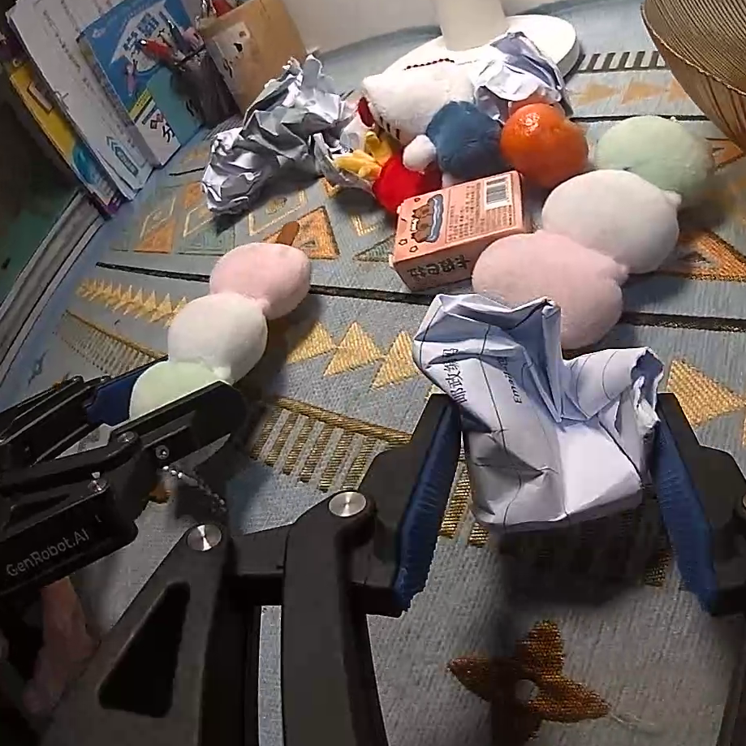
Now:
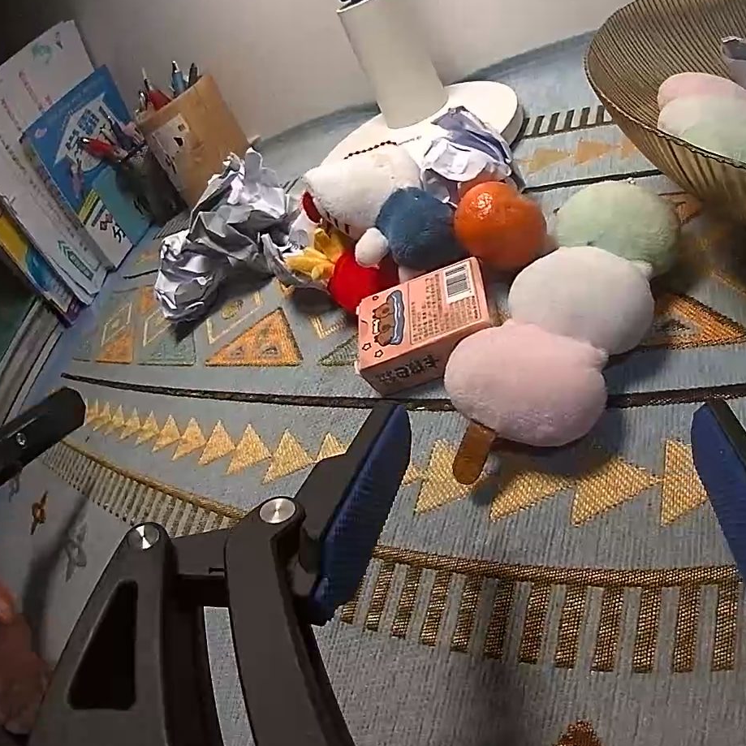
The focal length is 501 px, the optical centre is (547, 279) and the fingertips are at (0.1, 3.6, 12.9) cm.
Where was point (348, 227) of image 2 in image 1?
[399, 132]
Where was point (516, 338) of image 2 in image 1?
[545, 246]
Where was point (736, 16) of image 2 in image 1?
out of view
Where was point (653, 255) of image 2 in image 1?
[684, 187]
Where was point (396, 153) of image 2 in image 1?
[453, 70]
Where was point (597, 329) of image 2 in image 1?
[622, 246]
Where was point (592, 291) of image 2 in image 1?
[622, 211]
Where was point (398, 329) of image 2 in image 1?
[434, 229]
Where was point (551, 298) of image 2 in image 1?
[582, 213]
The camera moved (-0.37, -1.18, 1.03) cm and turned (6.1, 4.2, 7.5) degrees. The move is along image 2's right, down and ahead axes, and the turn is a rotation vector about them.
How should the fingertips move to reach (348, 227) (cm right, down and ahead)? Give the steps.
Match in image 1: (399, 132)
Lens distortion: too large to triangulate
Estimated depth: about 21.9 cm
Right of the camera: about -9.2 cm
Down from the camera: about -2.4 cm
Offset = (right, down, depth) - fingertips = (-9.2, -2.4, 21.9) - (0.1, 3.6, 12.9) = (-9.3, -6.0, 9.0) cm
Between the fingers? no
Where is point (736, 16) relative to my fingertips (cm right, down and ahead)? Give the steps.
Match in image 1: out of view, so can't triangulate
Estimated depth: about 26.4 cm
Right of the camera: about 11.8 cm
Down from the camera: about -16.3 cm
Offset = (right, down, depth) - fingertips = (11.8, -16.3, 26.4) - (0.1, 3.6, 12.9) = (11.7, -19.9, 13.5) cm
Between the fingers? no
